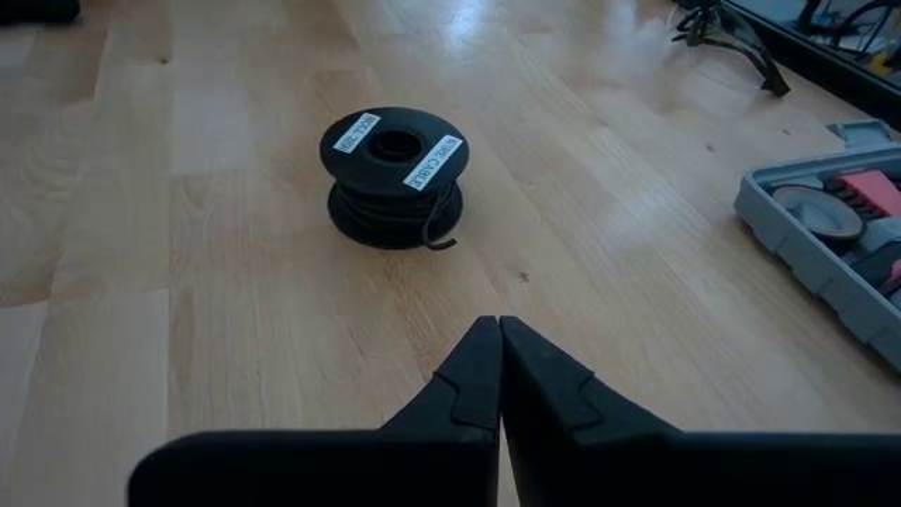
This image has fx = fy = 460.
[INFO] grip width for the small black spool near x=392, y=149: 5.1cm
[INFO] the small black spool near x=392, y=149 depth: 21.5cm
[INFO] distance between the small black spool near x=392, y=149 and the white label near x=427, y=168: 2.5cm
